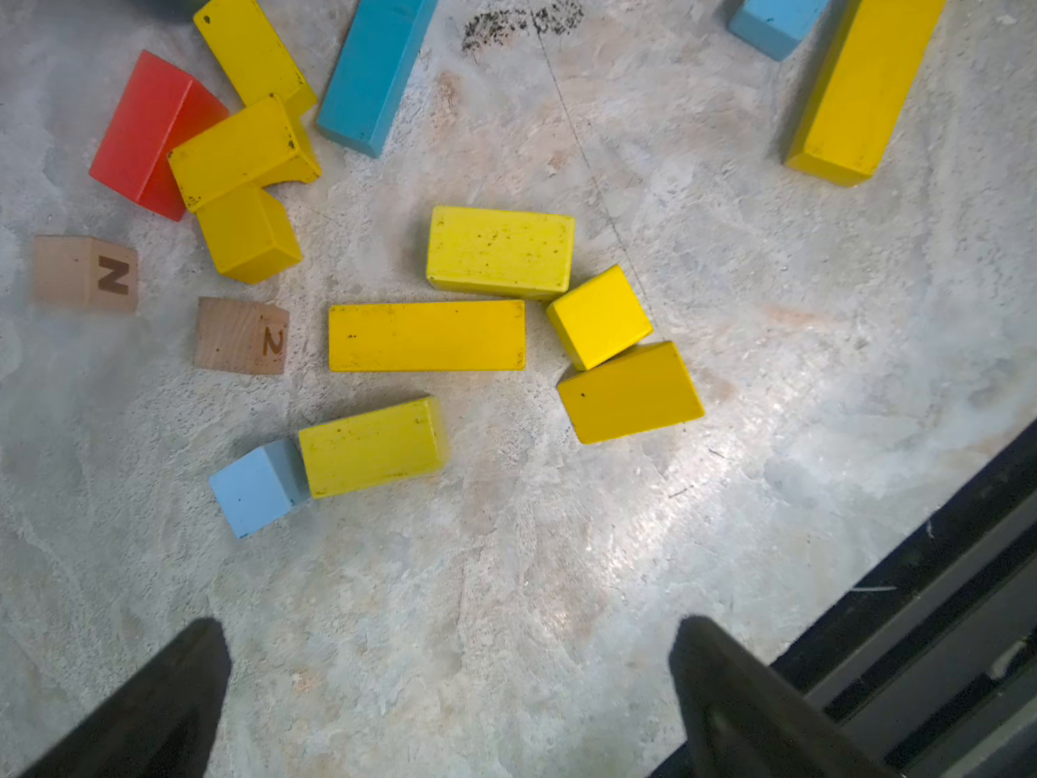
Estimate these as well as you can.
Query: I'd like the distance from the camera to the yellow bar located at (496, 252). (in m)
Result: 0.192 meters
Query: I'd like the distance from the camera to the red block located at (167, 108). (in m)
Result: 0.206 meters
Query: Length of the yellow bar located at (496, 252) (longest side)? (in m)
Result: 0.058 meters
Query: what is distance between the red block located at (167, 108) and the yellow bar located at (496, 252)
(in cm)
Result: 15.7 centimeters
